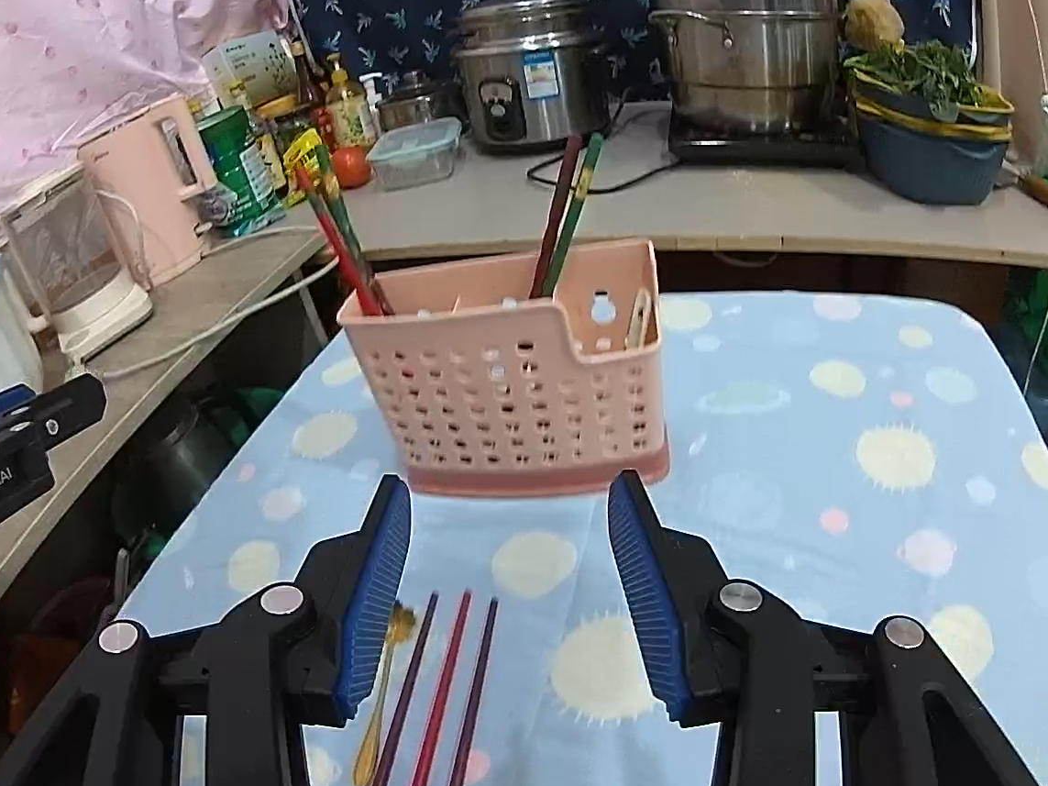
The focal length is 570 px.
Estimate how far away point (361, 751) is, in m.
0.242
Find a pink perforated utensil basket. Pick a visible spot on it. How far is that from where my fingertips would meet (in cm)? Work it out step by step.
Where the fingertips would meet: at (513, 507), depth ≈ 12.9 cm
Pink perforated utensil basket: at (502, 393), depth ≈ 33.6 cm
Forward = object depth - fingertip depth = 33.6 - 12.9 = 20.7 cm
Right of the fingertips ≈ -0.5 cm
Down from the fingertips ≈ -1.1 cm
Straight-line distance = √(forward² + right² + down²) = √(20.7² + (-0.5)² + (-1.1)²) = 20.7 cm
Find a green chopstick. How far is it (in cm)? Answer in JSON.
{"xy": [553, 270], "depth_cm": 34.4}
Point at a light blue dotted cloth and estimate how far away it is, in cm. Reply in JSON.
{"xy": [864, 464], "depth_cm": 32.6}
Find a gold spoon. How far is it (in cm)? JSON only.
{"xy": [405, 630], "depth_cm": 30.4}
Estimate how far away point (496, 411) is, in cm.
34.3
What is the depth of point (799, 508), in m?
0.313
